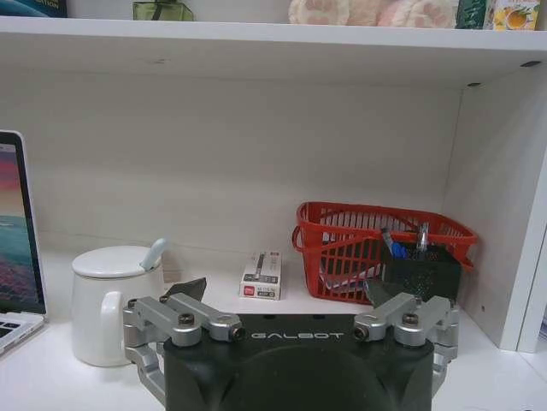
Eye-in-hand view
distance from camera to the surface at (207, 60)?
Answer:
About 46.7 cm
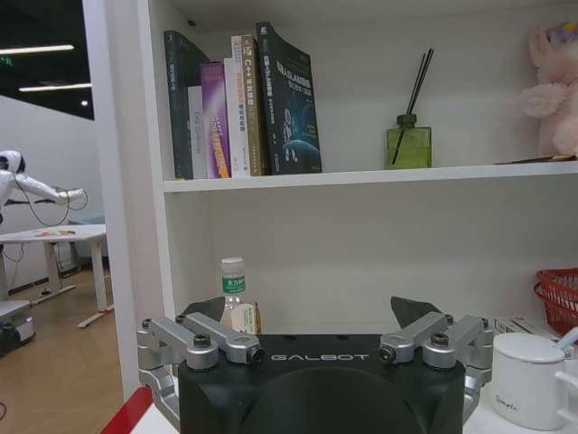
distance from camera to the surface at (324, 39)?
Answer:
About 76.1 cm
